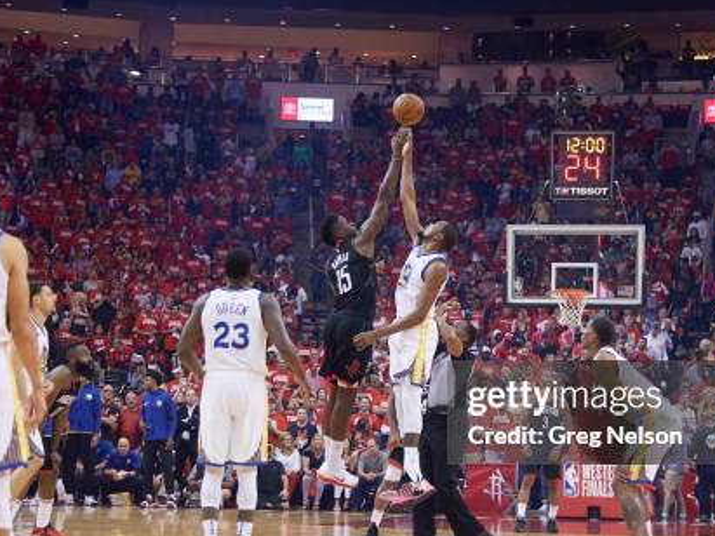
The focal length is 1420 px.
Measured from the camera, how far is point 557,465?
16595 millimetres

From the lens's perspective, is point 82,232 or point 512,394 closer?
point 512,394

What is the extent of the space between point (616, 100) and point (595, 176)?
1374 centimetres

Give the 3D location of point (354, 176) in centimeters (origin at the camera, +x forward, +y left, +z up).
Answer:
(3376, 8, 217)

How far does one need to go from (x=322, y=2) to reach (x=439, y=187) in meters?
7.96

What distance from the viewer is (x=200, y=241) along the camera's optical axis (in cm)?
3072

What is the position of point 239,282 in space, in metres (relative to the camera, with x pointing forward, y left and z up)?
(10.21, 0.85, -0.11)

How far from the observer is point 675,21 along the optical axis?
40.0 m

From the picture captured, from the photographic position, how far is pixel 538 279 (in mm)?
22982

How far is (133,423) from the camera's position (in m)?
20.7

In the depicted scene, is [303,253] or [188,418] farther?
[303,253]

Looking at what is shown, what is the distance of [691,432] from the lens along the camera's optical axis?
1937 centimetres

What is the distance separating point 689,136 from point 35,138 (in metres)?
15.9

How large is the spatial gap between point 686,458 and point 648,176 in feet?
50.7

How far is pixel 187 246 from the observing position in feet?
99.2

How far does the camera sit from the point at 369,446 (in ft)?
64.4

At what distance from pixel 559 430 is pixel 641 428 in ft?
22.4

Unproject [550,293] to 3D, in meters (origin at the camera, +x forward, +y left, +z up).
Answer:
(22.49, -3.06, -0.40)

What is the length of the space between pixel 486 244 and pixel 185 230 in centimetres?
655

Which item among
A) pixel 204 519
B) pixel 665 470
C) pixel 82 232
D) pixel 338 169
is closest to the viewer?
pixel 204 519

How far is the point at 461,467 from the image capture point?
19.4m

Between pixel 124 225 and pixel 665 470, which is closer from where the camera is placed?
pixel 665 470

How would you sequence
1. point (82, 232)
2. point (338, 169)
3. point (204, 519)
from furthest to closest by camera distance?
point (338, 169)
point (82, 232)
point (204, 519)
